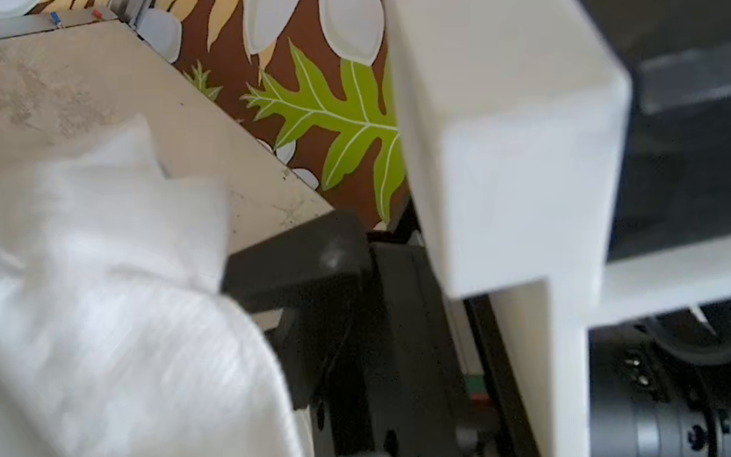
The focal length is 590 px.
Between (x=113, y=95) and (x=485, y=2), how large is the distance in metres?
0.566

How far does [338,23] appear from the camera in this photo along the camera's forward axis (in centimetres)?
68.2

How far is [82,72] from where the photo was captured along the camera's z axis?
1.843 ft

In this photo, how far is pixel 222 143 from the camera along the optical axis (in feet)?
2.063

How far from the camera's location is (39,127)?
477 mm

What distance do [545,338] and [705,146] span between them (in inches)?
1.24

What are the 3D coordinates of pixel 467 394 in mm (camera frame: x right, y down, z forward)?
(21, 32, 122)

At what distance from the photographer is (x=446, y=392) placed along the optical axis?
12.1cm

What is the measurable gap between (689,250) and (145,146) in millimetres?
95

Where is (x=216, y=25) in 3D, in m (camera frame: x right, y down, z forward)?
(-0.183, -0.230, 0.728)

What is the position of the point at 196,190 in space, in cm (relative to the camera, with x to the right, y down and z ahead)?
(-3.3, -0.7, 11.3)

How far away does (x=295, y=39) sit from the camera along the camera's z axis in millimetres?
704

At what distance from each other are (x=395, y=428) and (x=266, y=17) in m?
0.657

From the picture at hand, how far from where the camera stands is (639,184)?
0.066m

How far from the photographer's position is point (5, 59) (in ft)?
1.665

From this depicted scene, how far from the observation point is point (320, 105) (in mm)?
726

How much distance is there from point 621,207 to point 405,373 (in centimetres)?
6.4

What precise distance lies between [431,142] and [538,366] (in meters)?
0.045
